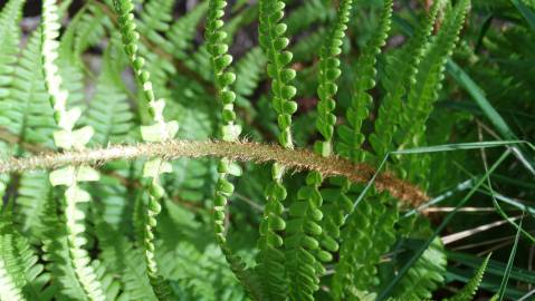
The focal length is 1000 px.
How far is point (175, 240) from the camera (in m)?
0.681
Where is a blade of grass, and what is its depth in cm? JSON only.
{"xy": [457, 147], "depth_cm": 56.4}
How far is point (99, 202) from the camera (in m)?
0.726
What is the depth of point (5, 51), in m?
0.675
